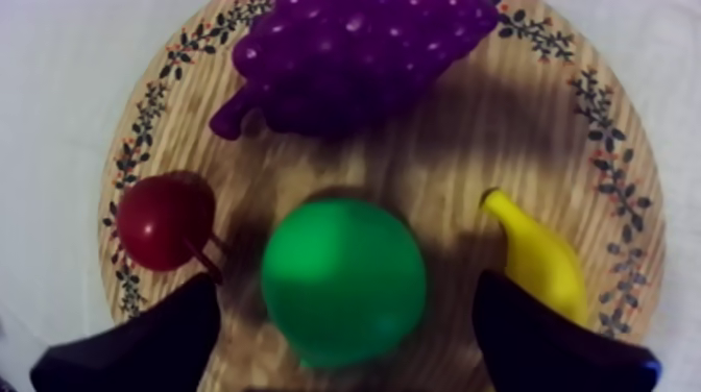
In the real world, how wide is the pear?
A) 0.03 m B) 0.11 m C) 0.06 m D) 0.21 m
Answer: C
